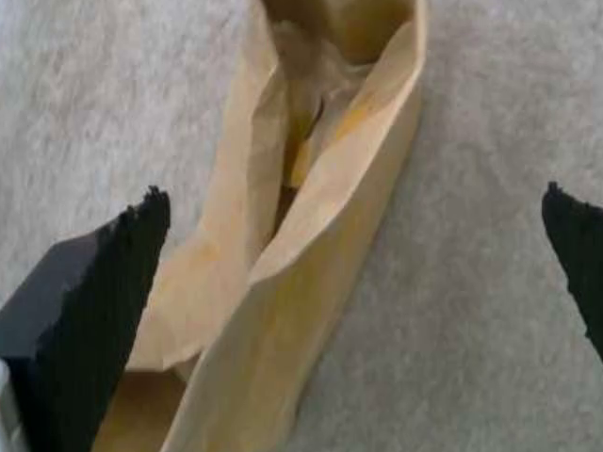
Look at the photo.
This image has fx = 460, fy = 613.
[request] i need the depth for the crumpled brown paper bag at <292, 246>
(A) 0.134 metres (B) 0.069 metres
[reply] (A) 0.134 metres
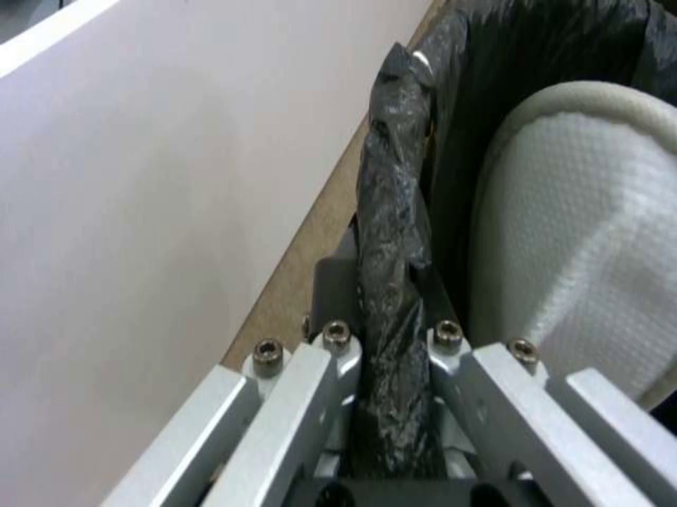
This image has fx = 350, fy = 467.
[request] i need the depth for the spot at <181, 176>
(A) 0.631 metres (B) 0.376 metres
[reply] (B) 0.376 metres
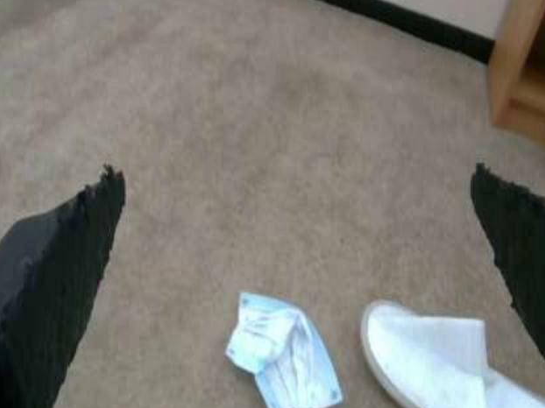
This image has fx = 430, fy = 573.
[request] i need the depth for the pale-blue tissue at <285, 352>
(A) 0.990 metres (B) 2.028 metres (C) 0.483 metres
[reply] (C) 0.483 metres
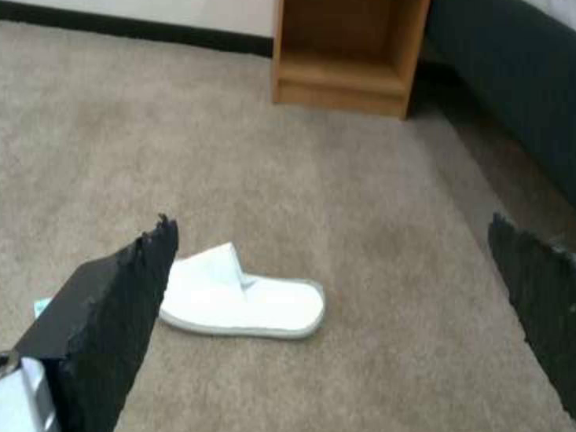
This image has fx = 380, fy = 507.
[request] i need the depth for the slipper at <242, 301>
(A) 1.229 metres (B) 0.839 metres (C) 1.800 metres (D) 0.573 metres
[reply] (D) 0.573 metres
